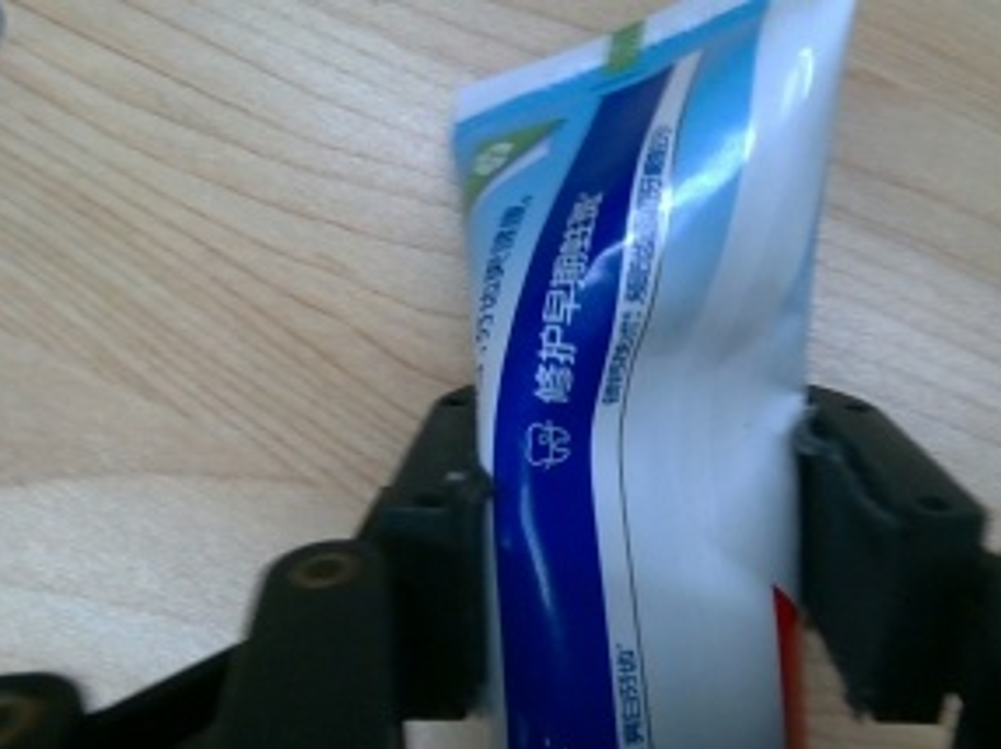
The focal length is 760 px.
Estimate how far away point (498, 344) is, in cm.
7.9
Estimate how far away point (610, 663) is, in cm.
7.4
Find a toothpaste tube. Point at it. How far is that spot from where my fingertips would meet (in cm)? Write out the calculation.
Where the fingertips would meet: at (646, 464), depth ≈ 11.2 cm
Toothpaste tube: at (642, 148), depth ≈ 7.7 cm
Ahead = object depth - fingertip depth = 7.7 - 11.2 = -3.5 cm
Right of the fingertips ≈ -0.3 cm
Down from the fingertips ≈ -3.4 cm
Total distance = √(ahead² + right² + down²) = √((-3.5)² + (-0.3)² + (-3.4)²) = 4.9 cm
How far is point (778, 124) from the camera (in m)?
0.076
